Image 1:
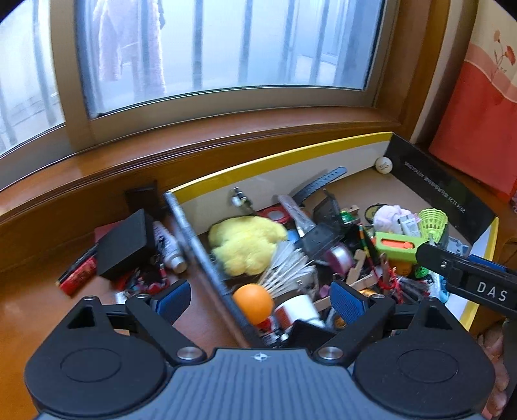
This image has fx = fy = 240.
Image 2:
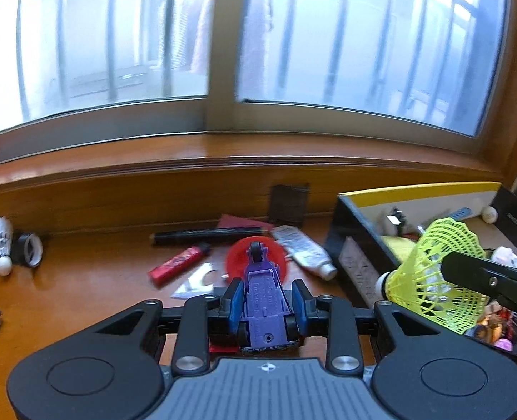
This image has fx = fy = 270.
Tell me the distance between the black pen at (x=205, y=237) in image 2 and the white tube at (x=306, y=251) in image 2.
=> 13.3 cm
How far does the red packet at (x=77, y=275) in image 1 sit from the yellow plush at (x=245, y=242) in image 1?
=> 23.8 cm
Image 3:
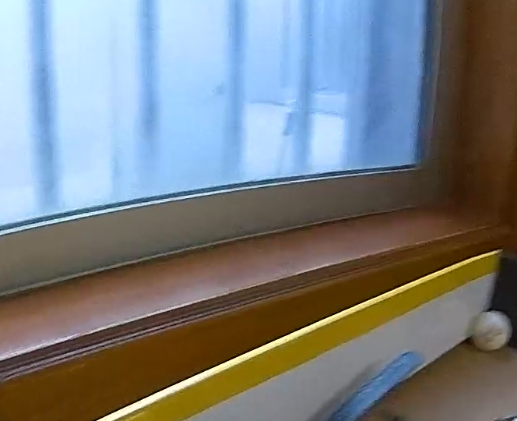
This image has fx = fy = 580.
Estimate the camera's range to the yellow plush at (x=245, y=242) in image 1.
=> 26.7 cm
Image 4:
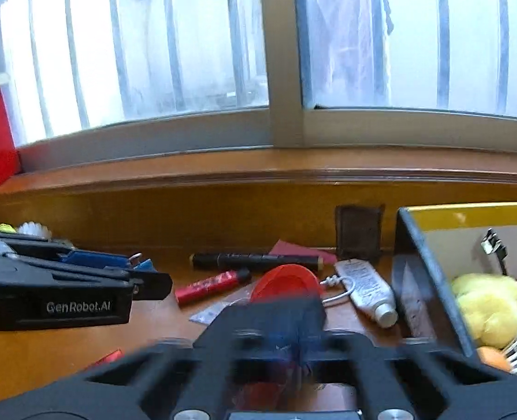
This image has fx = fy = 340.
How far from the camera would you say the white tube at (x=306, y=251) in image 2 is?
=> 34.5 cm
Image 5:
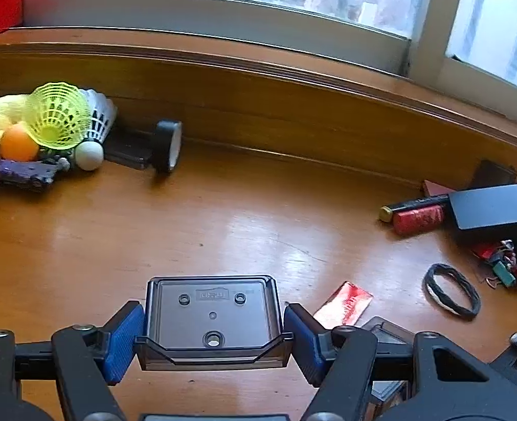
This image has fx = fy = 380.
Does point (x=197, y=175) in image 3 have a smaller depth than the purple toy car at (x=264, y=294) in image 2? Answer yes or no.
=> no
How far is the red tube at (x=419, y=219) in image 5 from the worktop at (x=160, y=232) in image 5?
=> 23.8 cm
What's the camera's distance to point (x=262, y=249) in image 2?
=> 16.1 cm
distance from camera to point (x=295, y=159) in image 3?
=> 74.1 cm
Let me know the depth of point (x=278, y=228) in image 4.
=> 39.7 cm
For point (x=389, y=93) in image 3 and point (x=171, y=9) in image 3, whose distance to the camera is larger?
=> point (x=389, y=93) in image 3
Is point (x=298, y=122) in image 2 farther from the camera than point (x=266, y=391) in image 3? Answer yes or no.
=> yes
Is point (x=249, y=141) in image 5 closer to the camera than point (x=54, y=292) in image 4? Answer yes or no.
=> no
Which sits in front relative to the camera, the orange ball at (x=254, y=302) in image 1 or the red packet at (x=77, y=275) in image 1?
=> the orange ball
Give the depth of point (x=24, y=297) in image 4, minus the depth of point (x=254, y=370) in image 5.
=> -11.1 cm
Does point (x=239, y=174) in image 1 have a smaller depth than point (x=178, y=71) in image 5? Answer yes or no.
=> yes
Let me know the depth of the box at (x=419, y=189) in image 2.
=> 35.0 cm
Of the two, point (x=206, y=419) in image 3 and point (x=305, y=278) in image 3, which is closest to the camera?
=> point (x=206, y=419) in image 3
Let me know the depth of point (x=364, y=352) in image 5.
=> 9.2 cm
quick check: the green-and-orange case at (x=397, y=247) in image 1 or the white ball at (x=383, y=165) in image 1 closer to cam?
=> the green-and-orange case
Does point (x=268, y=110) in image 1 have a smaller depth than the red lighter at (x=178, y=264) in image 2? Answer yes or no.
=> no
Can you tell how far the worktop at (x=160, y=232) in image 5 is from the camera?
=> 28.6 cm
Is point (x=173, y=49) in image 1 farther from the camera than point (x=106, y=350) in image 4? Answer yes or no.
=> yes
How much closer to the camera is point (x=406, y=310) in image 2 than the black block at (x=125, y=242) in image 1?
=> 17.3 cm
